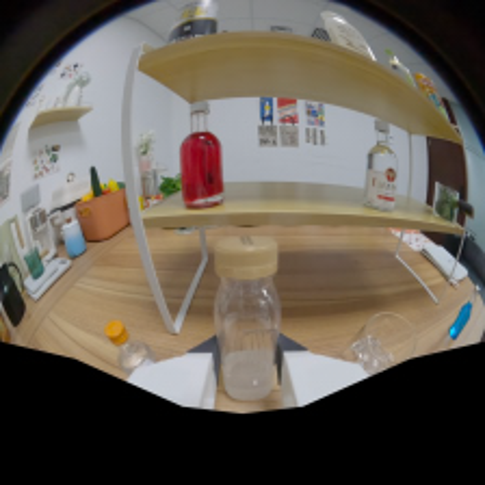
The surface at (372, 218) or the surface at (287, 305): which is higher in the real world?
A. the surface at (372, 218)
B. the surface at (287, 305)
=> A. the surface at (372, 218)
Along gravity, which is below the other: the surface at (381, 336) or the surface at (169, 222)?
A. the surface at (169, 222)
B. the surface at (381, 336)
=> B. the surface at (381, 336)
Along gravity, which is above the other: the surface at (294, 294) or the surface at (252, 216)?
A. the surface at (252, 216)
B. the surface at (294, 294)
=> A. the surface at (252, 216)
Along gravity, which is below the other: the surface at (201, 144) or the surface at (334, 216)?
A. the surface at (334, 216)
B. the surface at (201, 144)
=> A. the surface at (334, 216)
